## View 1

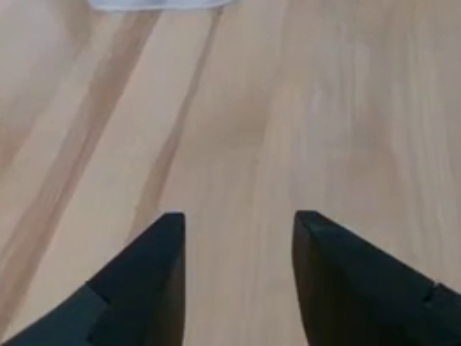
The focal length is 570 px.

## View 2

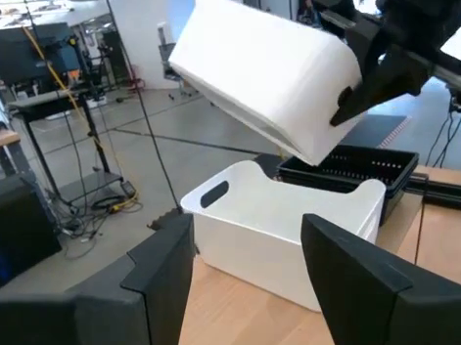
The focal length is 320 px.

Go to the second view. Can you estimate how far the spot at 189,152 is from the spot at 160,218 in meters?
1.335 meters.
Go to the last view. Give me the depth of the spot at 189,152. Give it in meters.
3.639 meters.
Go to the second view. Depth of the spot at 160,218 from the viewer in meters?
2.440 meters.
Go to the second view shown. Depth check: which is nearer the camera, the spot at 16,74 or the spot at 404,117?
The spot at 16,74.
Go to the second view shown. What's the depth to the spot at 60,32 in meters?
2.397 meters.
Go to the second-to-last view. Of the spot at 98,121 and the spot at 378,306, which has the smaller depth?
The spot at 378,306.
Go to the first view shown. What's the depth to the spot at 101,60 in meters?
0.388 meters.
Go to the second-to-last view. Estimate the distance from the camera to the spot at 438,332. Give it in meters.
0.065 meters.
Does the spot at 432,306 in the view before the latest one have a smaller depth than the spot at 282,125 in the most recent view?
Yes.
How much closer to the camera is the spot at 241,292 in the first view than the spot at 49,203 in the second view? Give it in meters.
2.189 meters.
